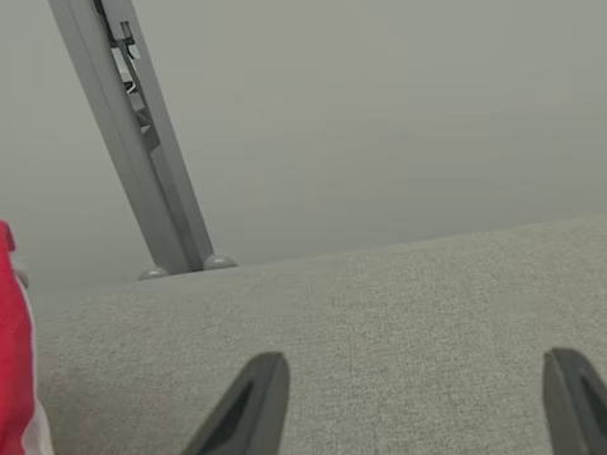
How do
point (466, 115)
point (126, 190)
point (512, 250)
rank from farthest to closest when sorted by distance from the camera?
1. point (126, 190)
2. point (466, 115)
3. point (512, 250)

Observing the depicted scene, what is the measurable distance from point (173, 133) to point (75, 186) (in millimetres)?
128

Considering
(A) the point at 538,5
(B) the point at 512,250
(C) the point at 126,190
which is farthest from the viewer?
(C) the point at 126,190

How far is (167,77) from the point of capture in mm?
705

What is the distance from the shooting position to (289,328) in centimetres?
36.2

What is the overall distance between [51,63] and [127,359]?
17.13 inches

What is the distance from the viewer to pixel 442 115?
682 mm

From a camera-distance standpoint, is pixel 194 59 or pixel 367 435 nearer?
pixel 367 435

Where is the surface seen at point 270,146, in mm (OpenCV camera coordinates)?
(-35, -85, 722)

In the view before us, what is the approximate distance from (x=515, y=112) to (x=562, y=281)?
1.160 ft

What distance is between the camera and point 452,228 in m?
0.734

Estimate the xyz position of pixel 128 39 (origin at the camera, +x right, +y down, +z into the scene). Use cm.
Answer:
(-17.0, -18.4, 69.4)

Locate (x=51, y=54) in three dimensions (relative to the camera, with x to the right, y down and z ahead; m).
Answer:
(-0.244, -0.167, 0.697)

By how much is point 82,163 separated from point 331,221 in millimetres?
274

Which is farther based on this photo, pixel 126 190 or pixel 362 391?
pixel 126 190

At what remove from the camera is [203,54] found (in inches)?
27.17

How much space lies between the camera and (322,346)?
335 mm

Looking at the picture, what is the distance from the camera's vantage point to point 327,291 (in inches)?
15.84

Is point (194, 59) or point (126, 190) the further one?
point (126, 190)

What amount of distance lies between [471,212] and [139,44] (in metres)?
0.388

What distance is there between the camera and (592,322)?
0.310 metres

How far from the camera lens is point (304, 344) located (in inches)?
13.44

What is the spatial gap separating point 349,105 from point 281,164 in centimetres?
10.1
